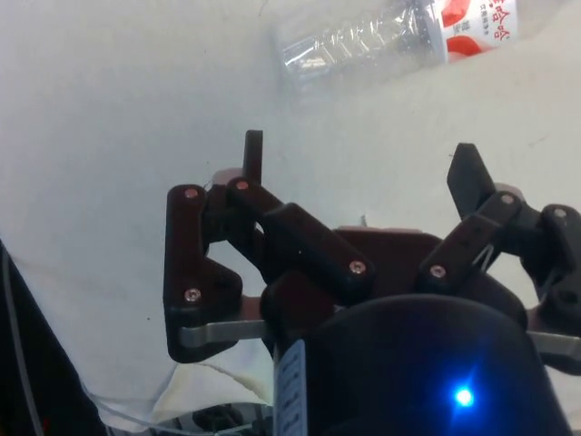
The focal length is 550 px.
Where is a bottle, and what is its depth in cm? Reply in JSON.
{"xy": [366, 40], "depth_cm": 43.1}
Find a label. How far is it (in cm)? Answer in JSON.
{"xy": [475, 26], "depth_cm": 36.0}
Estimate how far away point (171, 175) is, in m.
0.515
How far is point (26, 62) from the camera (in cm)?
44.4
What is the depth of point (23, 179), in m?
0.519
